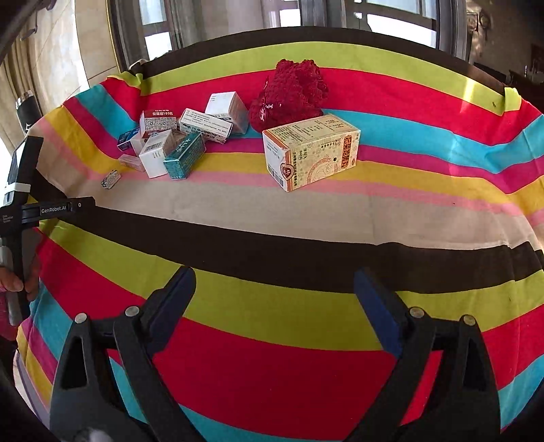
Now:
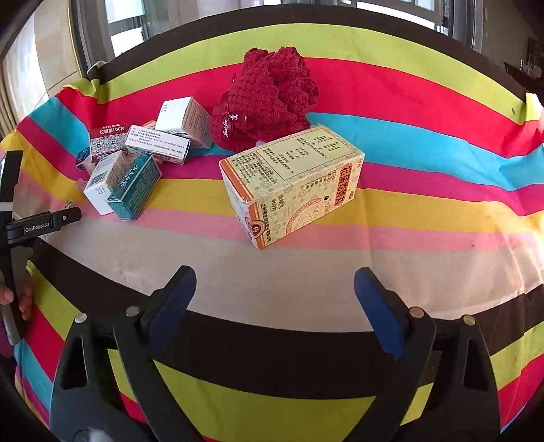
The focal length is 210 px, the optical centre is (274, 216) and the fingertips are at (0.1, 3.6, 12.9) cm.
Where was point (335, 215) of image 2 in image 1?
[342, 174]
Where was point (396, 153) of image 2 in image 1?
[389, 139]
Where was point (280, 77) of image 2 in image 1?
[303, 79]
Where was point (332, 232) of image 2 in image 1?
[340, 184]
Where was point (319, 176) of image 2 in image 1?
[329, 140]
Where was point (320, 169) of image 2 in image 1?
[330, 136]
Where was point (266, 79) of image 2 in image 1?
[294, 81]
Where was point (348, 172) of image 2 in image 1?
[349, 141]
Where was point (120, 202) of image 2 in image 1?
[177, 161]
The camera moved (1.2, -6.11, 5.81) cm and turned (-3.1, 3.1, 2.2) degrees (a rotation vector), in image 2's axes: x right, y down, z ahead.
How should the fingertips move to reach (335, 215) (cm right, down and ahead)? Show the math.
Match in image 1: (342, 174)
Lens distortion: small
Without the rotation = (342, 174) rotated by (3.1, -3.1, -2.2) degrees = (329, 160)
Disparity in y = 160 - 215 = -55 px
Pixels from centre = 160 - 216 = -56 px
Depth = (focal length · move down - pixels from centre · move ahead) / disparity = (210 · (-6.11) - (-56) · 5.81) / (-55) = (-1283.1 - (-325.36)) / (-55) = -957.74 / (-55) = 17.4 cm
Right of the camera = (x - centre x) · depth / focal length = (335 - 274) · 17.4 / 210 = 5.1 cm
Down from the camera = (y - centre y) · depth / focal length = (215 - 216) · 17.4 / 210 = -0.1 cm
Offset = (right, down, depth) - fingertips = (5.1, -0.1, 17.4) - (0.1, 3.6, 12.9) = (5.0, -3.7, 4.5) cm
Would closing now pinch that exact spot? no
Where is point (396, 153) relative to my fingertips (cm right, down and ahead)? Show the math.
Match in image 1: (389, 139)
Lens distortion: too large to triangulate
Depth ≈ 20.0 cm
Right of the camera ≈ 13.8 cm
Down from the camera ≈ -7.2 cm
Offset = (right, down, depth) - fingertips = (13.8, -7.2, 20.0) - (0.1, 3.6, 12.9) = (13.7, -10.8, 7.1) cm
Would closing now pinch that exact spot? no
